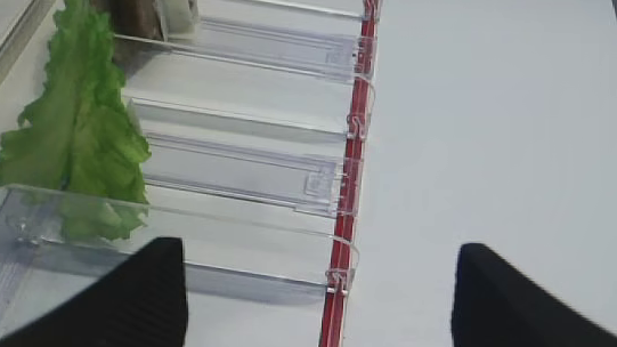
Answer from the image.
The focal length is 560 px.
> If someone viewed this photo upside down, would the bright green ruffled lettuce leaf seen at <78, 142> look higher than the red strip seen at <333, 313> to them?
no
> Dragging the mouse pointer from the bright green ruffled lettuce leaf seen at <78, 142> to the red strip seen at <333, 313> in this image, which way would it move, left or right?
right
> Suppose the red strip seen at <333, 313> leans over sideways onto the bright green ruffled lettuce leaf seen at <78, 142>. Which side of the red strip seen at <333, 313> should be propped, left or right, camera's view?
left
